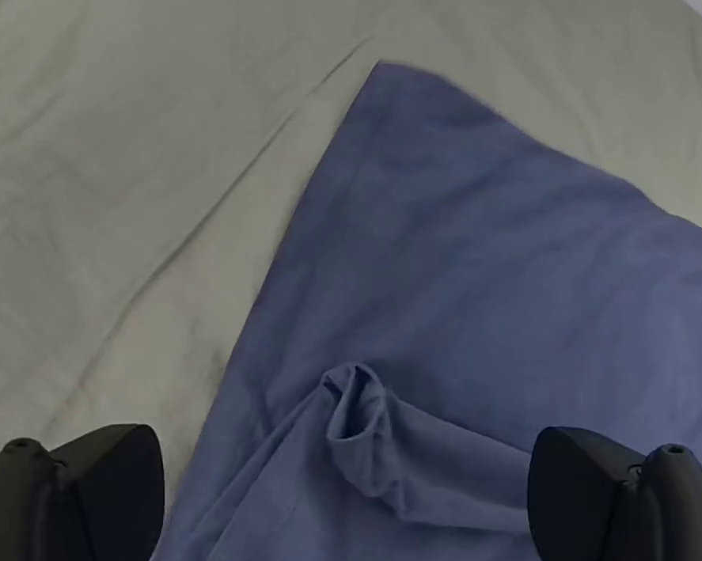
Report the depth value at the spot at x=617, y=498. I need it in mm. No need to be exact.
66 millimeters.
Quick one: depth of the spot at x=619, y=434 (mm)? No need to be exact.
206 millimeters.
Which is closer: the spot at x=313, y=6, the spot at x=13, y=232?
The spot at x=13, y=232.
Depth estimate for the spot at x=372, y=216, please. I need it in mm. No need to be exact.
214 millimeters.
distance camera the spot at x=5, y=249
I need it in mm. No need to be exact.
162 millimeters.
